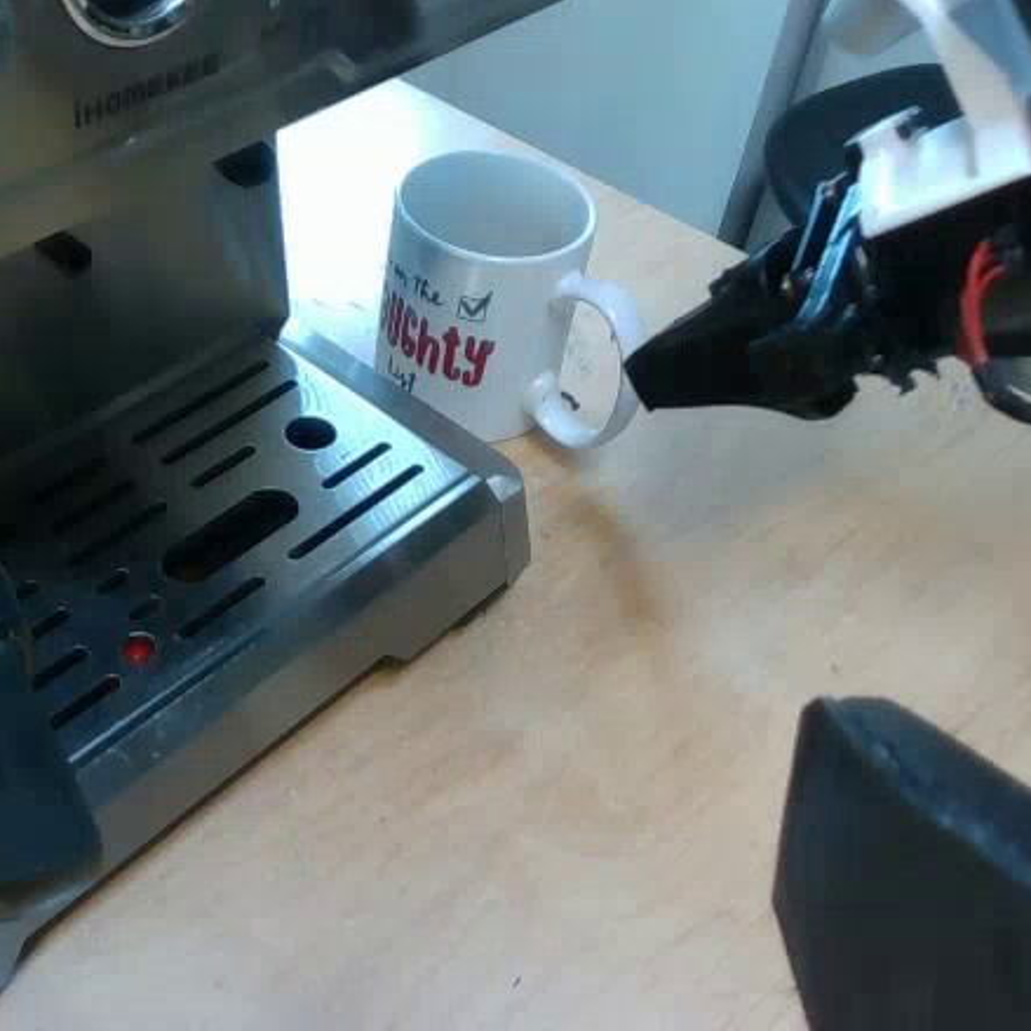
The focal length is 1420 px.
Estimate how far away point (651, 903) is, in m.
0.446
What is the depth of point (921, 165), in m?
0.413
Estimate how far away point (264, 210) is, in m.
0.522
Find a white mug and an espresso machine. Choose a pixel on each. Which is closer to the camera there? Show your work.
White mug: at (487, 292), depth: about 54.3 cm
Espresso machine: at (17, 45), depth: about 26.2 cm
Comparison: 26.2 < 54.3
Closer to the camera: espresso machine
